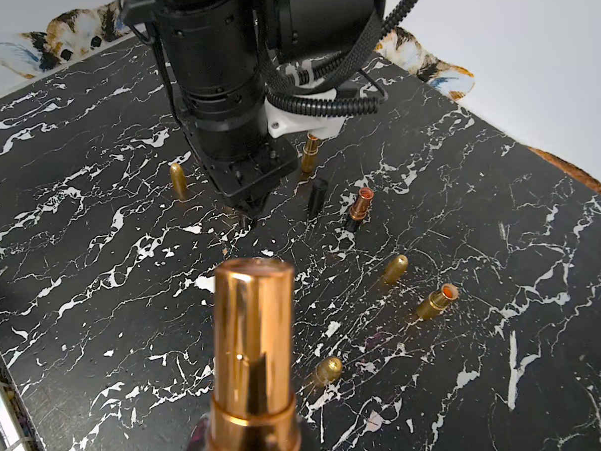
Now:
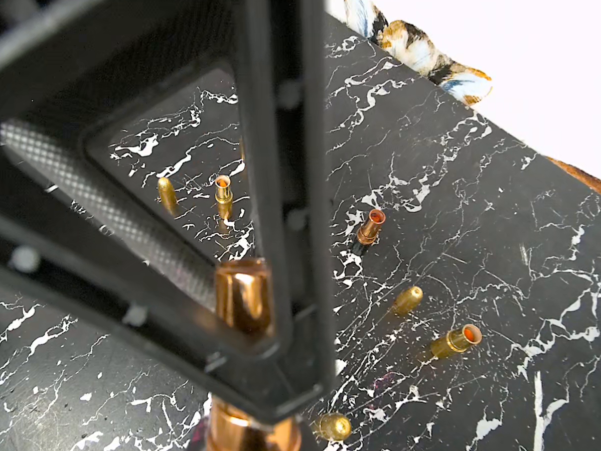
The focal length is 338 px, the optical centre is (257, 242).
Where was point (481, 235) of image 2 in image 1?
[463, 213]
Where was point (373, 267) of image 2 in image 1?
[365, 242]
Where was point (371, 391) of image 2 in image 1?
[362, 348]
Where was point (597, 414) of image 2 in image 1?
[566, 366]
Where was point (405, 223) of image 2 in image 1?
[393, 204]
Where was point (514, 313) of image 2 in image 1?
[492, 281]
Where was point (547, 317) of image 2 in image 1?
[522, 284]
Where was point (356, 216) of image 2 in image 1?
[349, 198]
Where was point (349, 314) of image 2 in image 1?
[343, 282]
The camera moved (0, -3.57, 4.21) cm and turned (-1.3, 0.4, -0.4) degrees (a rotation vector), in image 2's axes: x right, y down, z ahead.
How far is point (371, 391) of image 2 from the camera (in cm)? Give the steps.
In image 1: (362, 348)
Lens distortion: small, but non-square pixels can throw off triangulation
Depth by eye ≈ 32.8 cm
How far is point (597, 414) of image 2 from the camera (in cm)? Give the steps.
In image 1: (566, 366)
Lens distortion: small, but non-square pixels can throw off triangulation
Depth by eye ≈ 32.4 cm
